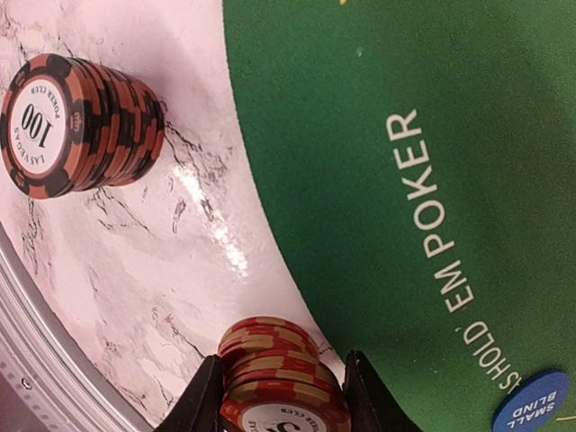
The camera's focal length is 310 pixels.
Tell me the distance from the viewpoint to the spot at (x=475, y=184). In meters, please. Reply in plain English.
The distance from the camera to the spot at (x=475, y=184) is 0.086 m.
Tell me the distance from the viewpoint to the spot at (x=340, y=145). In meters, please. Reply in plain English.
The distance from the camera to the spot at (x=340, y=145) is 0.089 m.
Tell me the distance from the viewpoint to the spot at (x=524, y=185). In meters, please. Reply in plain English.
The distance from the camera to the spot at (x=524, y=185) is 0.083 m.
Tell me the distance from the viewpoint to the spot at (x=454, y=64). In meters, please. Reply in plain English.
The distance from the camera to the spot at (x=454, y=64) is 0.078 m.
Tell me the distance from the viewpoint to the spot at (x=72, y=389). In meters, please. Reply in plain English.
The distance from the camera to the spot at (x=72, y=389) is 0.143 m.
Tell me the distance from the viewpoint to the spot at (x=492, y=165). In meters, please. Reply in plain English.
The distance from the camera to the spot at (x=492, y=165) is 0.083 m.
